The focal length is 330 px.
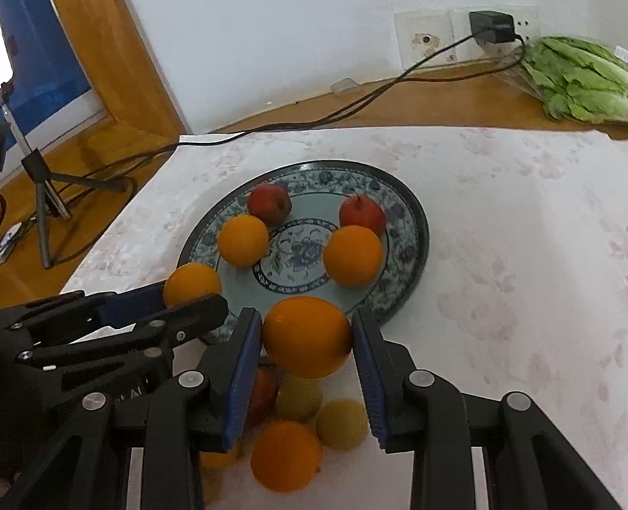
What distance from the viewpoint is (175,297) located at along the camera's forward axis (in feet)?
0.56

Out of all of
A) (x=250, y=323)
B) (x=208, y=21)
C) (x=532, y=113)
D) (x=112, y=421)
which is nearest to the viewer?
(x=112, y=421)

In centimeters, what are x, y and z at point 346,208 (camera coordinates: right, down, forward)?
(2.0, -2.9, 20.8)

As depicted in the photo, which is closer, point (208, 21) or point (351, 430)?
point (351, 430)

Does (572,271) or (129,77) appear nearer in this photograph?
(572,271)

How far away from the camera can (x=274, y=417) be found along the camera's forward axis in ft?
0.48

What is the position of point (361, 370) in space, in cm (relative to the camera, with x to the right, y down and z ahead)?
(1.5, 3.7, 10.0)

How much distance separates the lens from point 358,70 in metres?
0.41

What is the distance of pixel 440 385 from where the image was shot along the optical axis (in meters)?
0.08

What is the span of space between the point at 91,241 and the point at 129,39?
0.872 feet

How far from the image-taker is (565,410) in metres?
0.12

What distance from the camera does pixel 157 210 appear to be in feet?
1.05

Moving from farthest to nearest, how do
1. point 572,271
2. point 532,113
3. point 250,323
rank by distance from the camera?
point 532,113
point 572,271
point 250,323

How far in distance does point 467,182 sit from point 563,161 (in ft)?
0.34

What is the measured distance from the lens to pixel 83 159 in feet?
1.36

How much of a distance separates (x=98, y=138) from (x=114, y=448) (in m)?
0.49

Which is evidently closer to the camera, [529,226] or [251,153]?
[529,226]

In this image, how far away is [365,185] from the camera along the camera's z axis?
0.25m

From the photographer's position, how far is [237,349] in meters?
0.09

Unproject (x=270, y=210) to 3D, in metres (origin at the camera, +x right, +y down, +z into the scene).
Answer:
(-0.031, -0.032, 0.235)

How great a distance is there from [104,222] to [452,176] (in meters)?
0.40

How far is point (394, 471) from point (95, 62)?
52.4 centimetres

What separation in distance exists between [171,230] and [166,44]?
0.27 metres
